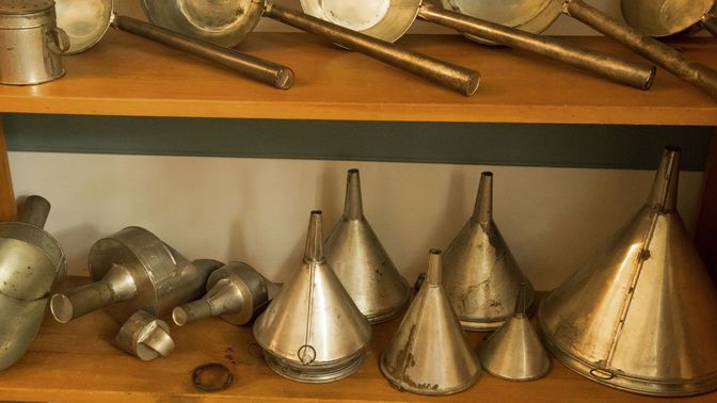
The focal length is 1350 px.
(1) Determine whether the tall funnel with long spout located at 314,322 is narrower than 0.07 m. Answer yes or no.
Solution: no
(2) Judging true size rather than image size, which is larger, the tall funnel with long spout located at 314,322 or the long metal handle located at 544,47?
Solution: the long metal handle
